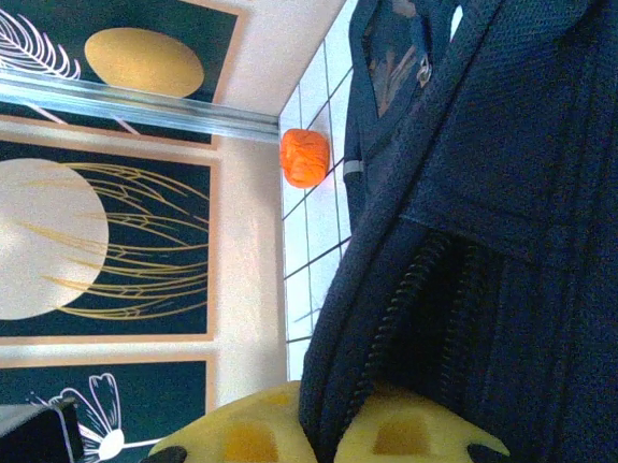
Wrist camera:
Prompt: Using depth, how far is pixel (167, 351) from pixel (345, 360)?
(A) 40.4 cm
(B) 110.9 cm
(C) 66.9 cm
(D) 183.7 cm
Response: C

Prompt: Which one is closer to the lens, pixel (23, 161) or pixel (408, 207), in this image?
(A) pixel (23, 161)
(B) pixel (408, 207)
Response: B

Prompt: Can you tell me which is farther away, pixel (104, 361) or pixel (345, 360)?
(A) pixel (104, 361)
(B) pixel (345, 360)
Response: A

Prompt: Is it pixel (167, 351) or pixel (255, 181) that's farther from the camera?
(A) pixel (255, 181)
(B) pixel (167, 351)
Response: A

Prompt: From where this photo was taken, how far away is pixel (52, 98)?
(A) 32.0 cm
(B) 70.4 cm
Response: B

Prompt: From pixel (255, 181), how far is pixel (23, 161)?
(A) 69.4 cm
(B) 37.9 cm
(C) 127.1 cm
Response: B

